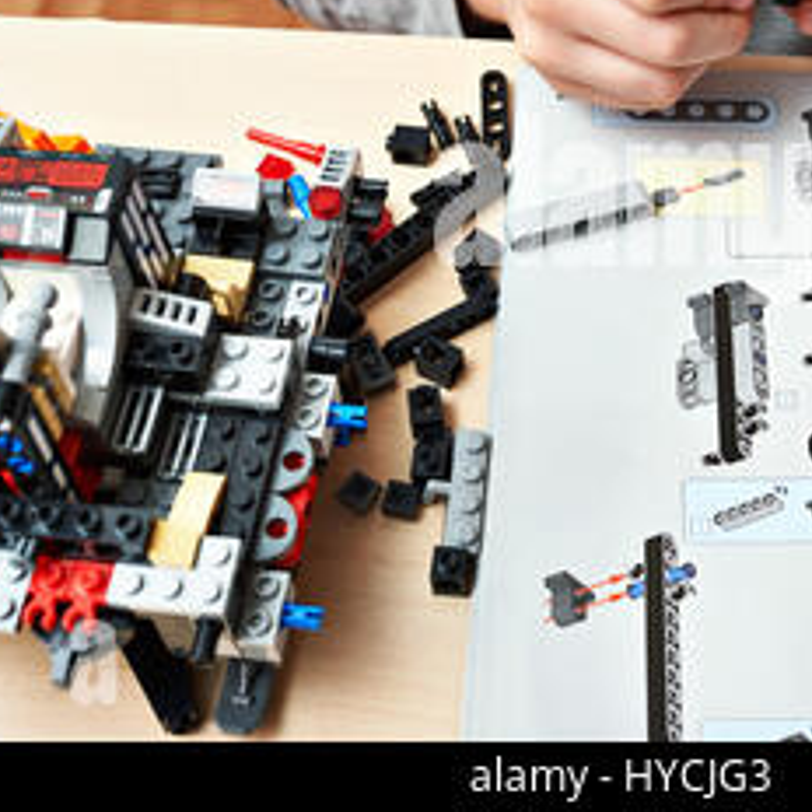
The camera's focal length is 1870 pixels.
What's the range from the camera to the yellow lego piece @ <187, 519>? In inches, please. 14.3 in
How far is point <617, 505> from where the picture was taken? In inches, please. 15.4 in
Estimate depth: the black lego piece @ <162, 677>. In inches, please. 14.7 in
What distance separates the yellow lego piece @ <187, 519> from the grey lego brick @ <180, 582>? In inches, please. 0.5 in
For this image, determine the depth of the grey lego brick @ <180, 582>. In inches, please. 14.1 in
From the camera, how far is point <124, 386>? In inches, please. 14.7 in
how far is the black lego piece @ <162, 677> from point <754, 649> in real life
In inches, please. 4.6 in
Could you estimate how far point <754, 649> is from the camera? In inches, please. 14.8 in
